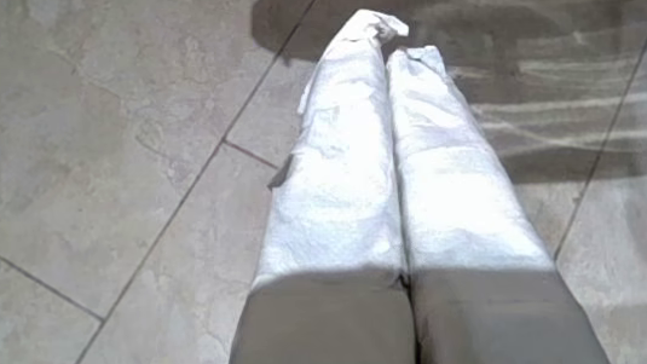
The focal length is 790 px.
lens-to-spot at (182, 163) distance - 78.0 centimeters
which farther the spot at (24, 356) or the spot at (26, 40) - the spot at (26, 40)
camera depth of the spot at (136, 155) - 78.4 centimeters
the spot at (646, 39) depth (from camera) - 80.4 centimeters
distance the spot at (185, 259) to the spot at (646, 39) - 50.8 centimeters
